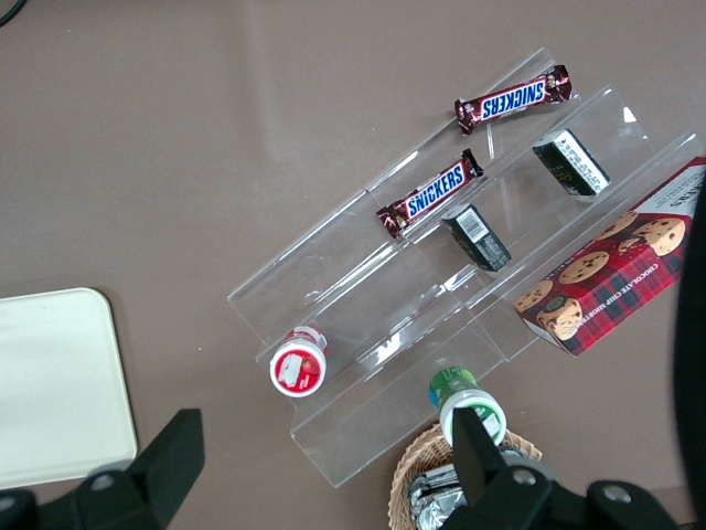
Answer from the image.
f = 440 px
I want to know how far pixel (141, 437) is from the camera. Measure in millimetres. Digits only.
605
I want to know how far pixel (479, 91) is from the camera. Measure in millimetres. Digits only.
564
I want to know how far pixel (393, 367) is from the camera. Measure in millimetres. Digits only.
503
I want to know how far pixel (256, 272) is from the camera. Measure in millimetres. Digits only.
575
